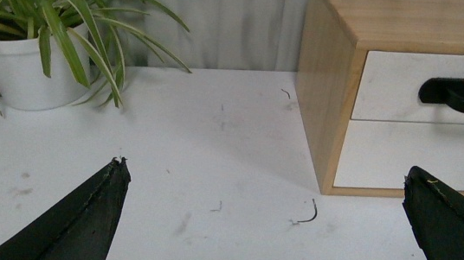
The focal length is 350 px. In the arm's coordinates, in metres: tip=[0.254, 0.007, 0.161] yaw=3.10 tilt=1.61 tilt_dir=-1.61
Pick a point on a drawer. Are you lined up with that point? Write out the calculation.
Drawer: at (395, 86)
Where the gripper would land, going straight down: below the picture
Gap right in the picture ≈ 0.160 m
Gap up in the picture ≈ 0.226 m
Picture right, in the arm's axes = (cos(yaw), sin(yaw)) = (cos(3.10), sin(3.10)) = (-0.999, 0.042)
Picture up, in the arm's axes = (-sin(yaw), cos(yaw)) = (-0.042, -0.999)
Move = gap right × picture right + gap up × picture up = 0.160 × (-0.999, 0.042) + 0.226 × (-0.042, -0.999) = (-0.169, -0.219) m
Goal = tip + move = (0.254, 0.007) + (-0.169, -0.219) = (0.085, -0.212) m
Length of the move = √((-0.169)² + (-0.219)²) = 0.277 m
Lined up (within 0.02 m)? 0.277 ≥ 0.02, so no
